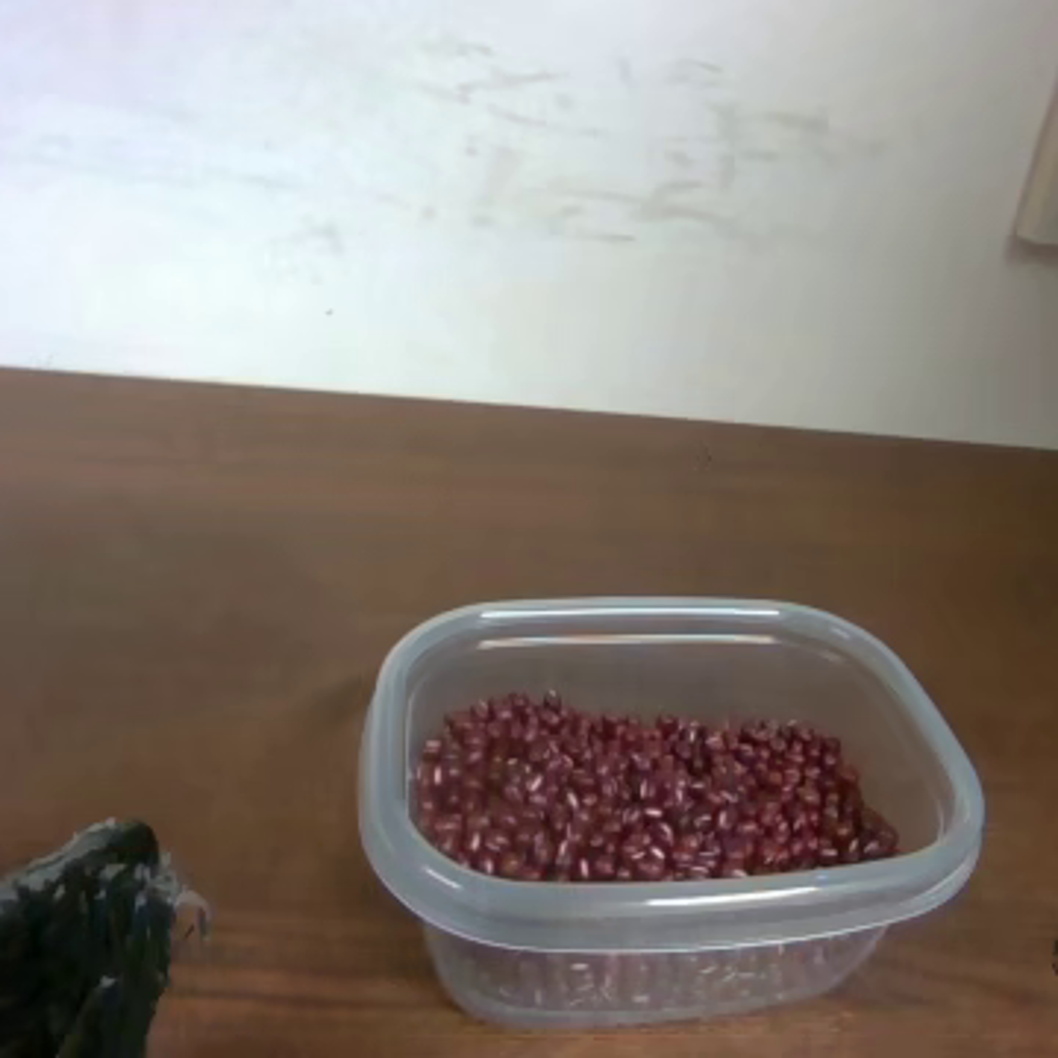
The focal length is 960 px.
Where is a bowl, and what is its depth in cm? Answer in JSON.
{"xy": [559, 953], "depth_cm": 21.2}
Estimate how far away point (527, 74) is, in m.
0.53
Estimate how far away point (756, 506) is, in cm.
54.3
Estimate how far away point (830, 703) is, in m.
0.31
